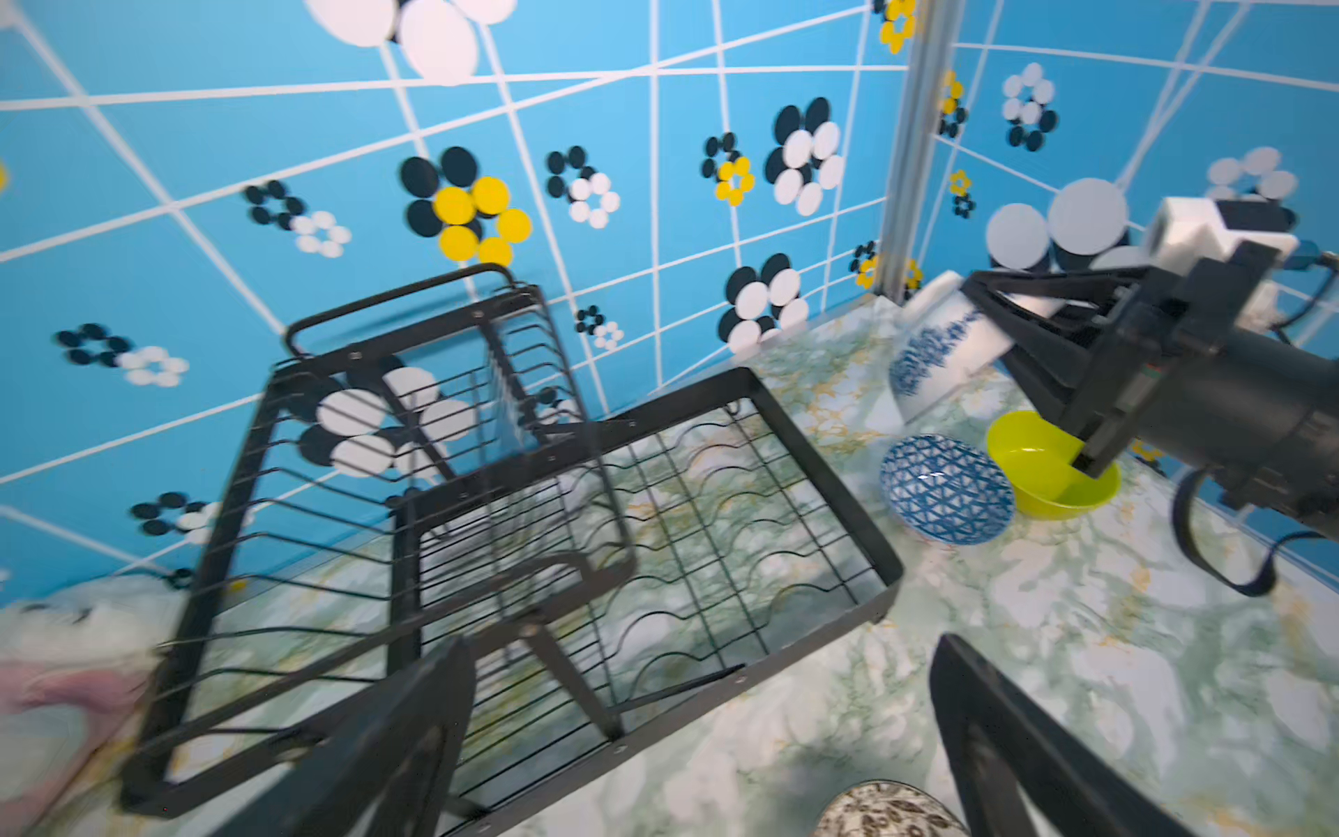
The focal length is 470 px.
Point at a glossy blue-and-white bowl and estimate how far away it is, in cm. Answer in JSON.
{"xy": [946, 486], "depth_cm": 46.8}
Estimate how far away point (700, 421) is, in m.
0.60
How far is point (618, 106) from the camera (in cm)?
47.1
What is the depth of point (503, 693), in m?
0.41
